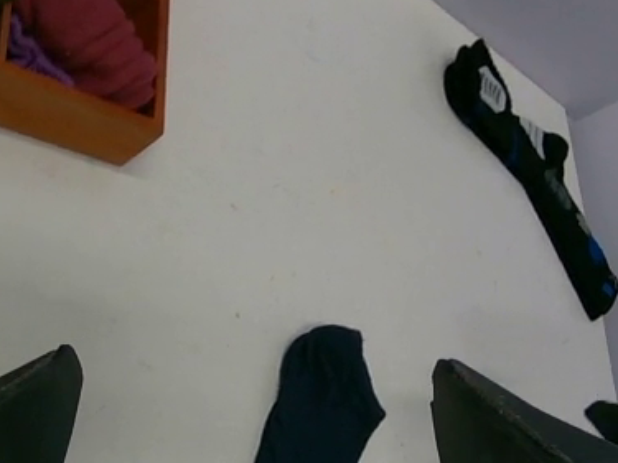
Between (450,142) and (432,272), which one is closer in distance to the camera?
(432,272)

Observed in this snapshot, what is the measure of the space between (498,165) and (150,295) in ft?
1.637

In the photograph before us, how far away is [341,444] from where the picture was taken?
16.99 inches

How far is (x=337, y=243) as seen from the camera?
50.7 cm

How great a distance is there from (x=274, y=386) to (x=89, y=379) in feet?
0.427

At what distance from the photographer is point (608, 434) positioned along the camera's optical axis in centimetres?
37.7

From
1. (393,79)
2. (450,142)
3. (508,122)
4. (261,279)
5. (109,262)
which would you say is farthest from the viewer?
(508,122)

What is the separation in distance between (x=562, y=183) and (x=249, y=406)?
57.9 centimetres

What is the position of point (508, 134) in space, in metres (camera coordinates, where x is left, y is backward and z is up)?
(-0.225, -0.753, 0.109)

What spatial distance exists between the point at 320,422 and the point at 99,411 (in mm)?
156

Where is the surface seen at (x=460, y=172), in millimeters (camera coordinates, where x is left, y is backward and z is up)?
(-156, -682, 60)

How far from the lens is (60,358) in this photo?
5.32 inches

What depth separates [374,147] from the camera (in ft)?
1.912

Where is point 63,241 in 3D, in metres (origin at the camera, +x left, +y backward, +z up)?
(0.133, -0.343, -0.005)

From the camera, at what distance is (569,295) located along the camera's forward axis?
78.7 cm

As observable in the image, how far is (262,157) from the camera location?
477mm

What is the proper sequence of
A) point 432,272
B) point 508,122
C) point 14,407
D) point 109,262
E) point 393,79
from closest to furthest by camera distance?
point 14,407 < point 109,262 < point 432,272 < point 393,79 < point 508,122

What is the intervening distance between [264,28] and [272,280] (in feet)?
0.689

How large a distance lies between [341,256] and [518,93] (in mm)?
468

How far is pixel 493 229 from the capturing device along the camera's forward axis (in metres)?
0.698

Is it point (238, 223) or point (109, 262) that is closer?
point (109, 262)

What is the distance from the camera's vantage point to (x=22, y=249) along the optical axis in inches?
12.84
